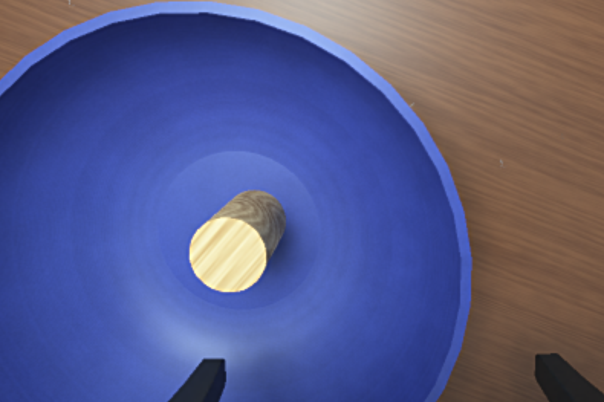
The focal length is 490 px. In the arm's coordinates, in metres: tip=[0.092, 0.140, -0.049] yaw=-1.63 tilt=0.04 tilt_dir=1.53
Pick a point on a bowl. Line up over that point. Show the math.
Bowl: pixel (123, 210)
Going straight down, the gripper lands at: (378, 330)
Offset right in the picture ≈ -0.098 m
Offset up in the picture ≈ 0.041 m
Picture right, in the arm's axes = (cos(yaw), sin(yaw)) = (cos(-1.63), sin(-1.63)) = (-0.059, -0.998)
Picture up, in the arm's axes = (-sin(yaw), cos(yaw)) = (0.998, -0.059)
Move = offset right × picture right + offset up × picture up = -0.098 × (-0.059, -0.998) + 0.041 × (0.998, -0.059) = (0.047, 0.095) m
Target = tip + move = (0.092, 0.140) + (0.047, 0.095) = (0.139, 0.235) m
Distance to move = √(0.047² + 0.095²) = 0.106 m
Already lined up (within 0.02 m)? 0.106 ≥ 0.02, so no
